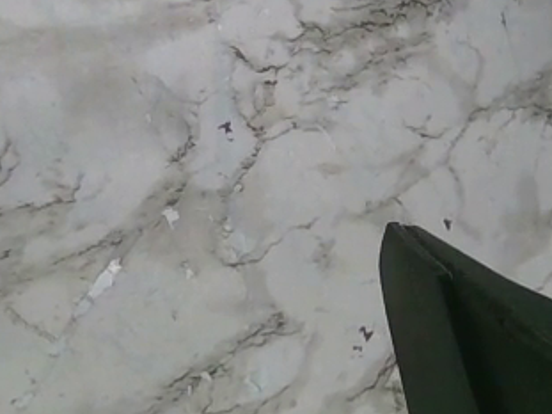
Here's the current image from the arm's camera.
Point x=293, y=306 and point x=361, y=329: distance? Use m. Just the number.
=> 0.047
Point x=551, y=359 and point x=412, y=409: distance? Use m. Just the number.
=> 0.056
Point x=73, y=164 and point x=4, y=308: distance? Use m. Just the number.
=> 0.062
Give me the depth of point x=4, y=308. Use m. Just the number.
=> 0.266
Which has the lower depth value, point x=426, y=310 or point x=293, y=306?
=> point x=426, y=310
